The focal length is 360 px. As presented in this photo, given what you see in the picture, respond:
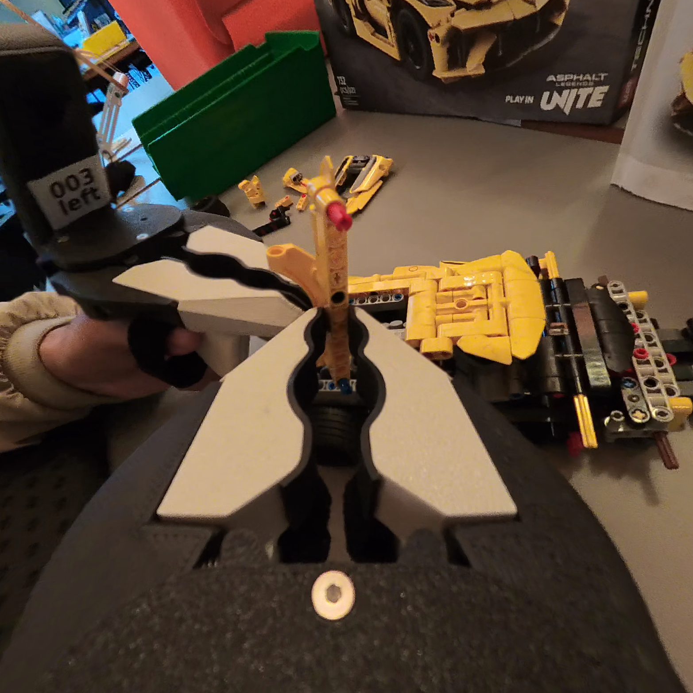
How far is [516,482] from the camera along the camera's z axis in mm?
70

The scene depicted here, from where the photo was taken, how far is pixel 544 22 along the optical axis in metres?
0.30

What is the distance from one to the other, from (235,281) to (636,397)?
19.0 centimetres

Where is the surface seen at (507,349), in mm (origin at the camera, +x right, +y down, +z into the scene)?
(69, 2, 156)

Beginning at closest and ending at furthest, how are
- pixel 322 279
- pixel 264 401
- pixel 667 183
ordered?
pixel 264 401 < pixel 322 279 < pixel 667 183

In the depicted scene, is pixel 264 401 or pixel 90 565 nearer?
pixel 90 565

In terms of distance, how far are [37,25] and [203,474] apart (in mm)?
208

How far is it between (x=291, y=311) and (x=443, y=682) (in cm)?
12.7

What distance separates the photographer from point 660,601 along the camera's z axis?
5.76 inches

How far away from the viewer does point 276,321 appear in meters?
0.15

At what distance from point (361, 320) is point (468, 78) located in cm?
39.7

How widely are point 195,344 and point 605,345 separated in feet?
0.65

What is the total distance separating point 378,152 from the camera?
0.45 meters

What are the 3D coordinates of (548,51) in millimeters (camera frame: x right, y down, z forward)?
(173, -256, 316)

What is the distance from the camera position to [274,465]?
0.07 metres

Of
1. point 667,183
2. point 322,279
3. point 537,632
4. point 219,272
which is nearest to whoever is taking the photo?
point 537,632

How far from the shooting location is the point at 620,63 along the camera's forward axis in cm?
28.8

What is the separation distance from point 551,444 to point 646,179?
209 mm

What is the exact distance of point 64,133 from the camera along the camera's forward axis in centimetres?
16.7

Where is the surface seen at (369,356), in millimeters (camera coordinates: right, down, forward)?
(6, 3, 105)

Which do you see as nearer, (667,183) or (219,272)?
(219,272)

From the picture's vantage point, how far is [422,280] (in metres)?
0.20

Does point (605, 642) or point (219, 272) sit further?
point (219, 272)
